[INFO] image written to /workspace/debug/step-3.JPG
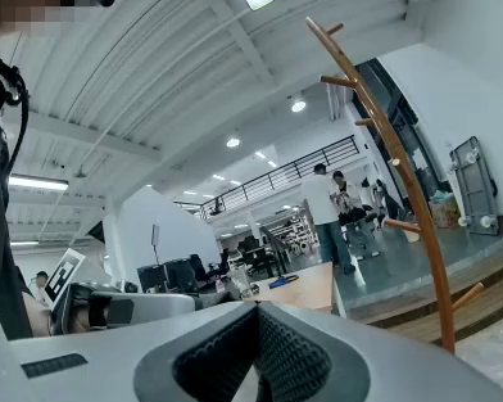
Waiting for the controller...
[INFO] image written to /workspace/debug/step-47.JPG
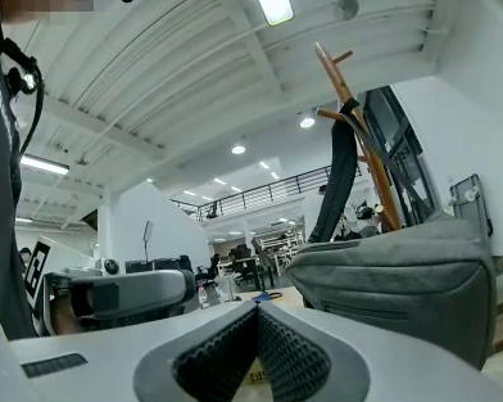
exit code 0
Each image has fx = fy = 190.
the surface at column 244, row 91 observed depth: 2.13 m.
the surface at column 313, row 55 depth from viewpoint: 1.68 m.
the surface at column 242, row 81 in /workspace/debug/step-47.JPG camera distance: 1.97 m.
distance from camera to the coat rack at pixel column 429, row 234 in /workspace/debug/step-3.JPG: 0.33 m.
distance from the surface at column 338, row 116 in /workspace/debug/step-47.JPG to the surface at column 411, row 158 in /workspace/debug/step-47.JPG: 4.51 m.
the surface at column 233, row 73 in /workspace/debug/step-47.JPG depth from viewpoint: 1.86 m.
